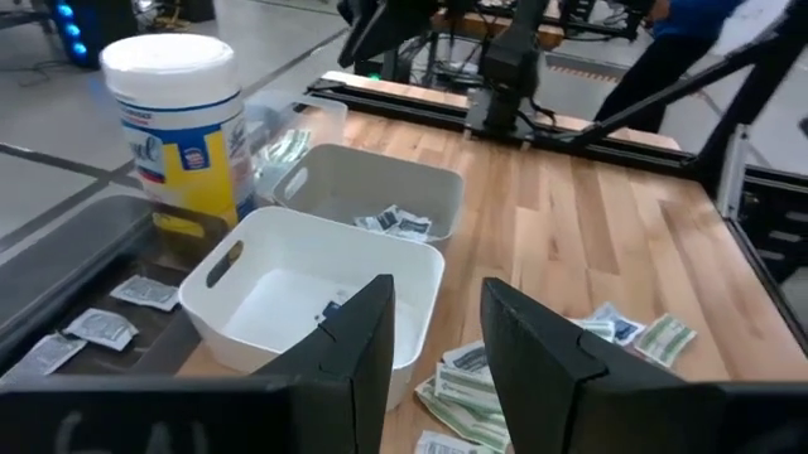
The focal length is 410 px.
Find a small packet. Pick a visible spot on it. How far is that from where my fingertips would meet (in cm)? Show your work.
Where the fingertips would meet: at (444, 302), depth ≈ 11.0 cm
Small packet: at (102, 327), depth ≈ 35.9 cm
Ahead = object depth − fingertip depth = 35.9 − 11.0 = 24.9 cm
Right of the fingertips ≈ -27.9 cm
Down from the fingertips ≈ 6.7 cm
Straight-line distance = √(ahead² + right² + down²) = √(24.9² + (-27.9)² + 6.7²) = 38.0 cm
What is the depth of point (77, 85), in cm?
259.5
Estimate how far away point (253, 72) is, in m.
3.056
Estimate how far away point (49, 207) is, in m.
1.689
